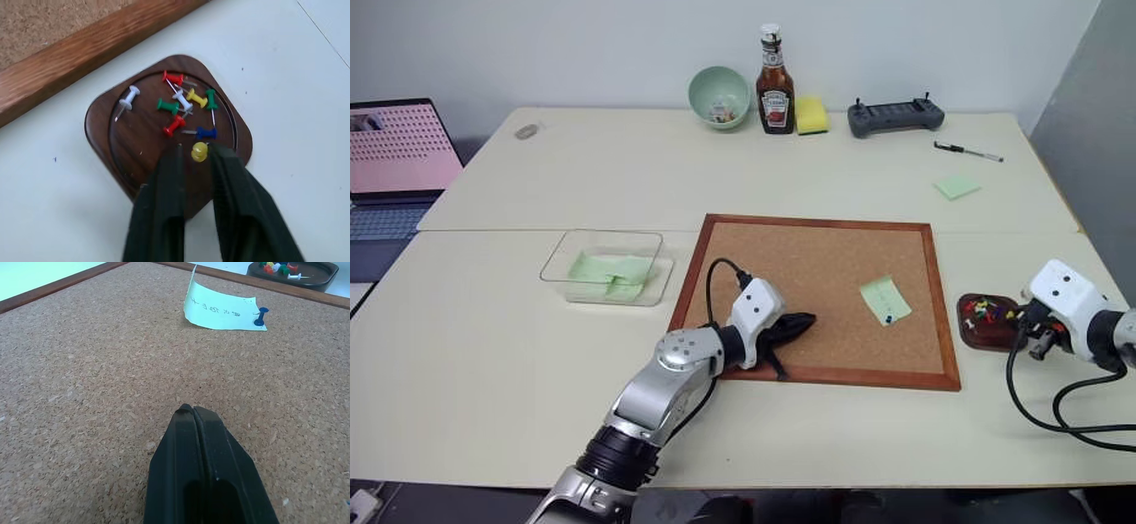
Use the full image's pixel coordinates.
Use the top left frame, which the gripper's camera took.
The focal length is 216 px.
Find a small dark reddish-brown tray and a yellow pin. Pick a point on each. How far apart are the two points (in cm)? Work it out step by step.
Small dark reddish-brown tray: pixel (109, 127), depth ≈ 12.2 cm
Yellow pin: pixel (199, 151), depth ≈ 11.0 cm
Gap in the image plane ≈ 5.1 cm
Depth gap = 12.2 - 11.0 = 1.2 cm
Distance = √(gap in the image plane² + depth gap²) = √(5.1² + 1.2²) = 5.2 cm
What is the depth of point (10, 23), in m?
0.116
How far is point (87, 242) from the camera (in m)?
0.113
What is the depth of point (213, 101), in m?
0.147
